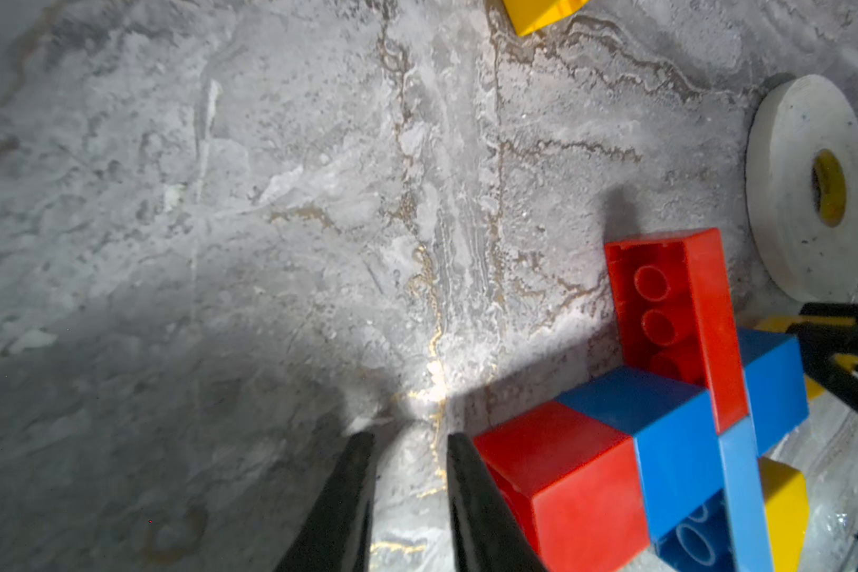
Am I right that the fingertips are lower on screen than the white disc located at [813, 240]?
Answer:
yes
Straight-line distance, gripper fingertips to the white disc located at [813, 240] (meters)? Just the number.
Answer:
0.246
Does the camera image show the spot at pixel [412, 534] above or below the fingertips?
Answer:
below
